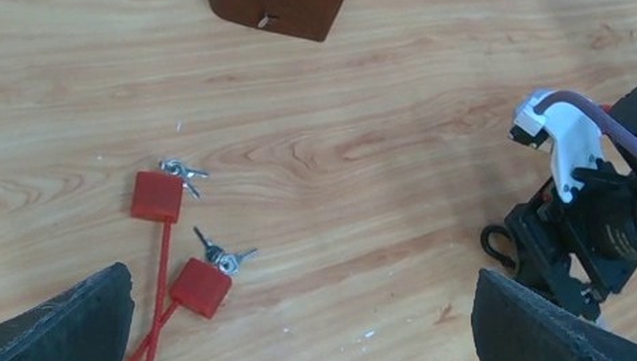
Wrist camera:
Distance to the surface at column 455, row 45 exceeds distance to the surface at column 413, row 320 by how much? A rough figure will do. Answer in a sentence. In this image, the surface at column 455, row 45 is behind the surface at column 413, row 320 by roughly 12 centimeters.
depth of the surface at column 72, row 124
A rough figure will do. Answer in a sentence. Measured from the camera, the surface at column 72, row 124 is 42 centimeters away.
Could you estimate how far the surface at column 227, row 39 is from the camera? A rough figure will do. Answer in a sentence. The surface at column 227, row 39 lies at roughly 50 centimeters from the camera.
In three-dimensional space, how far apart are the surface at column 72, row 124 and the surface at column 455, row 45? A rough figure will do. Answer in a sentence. The actual distance between the surface at column 72, row 124 and the surface at column 455, row 45 is close to 37 centimeters.
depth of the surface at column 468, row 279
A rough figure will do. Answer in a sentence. The distance between the lens and the surface at column 468, row 279 is 52 centimeters.
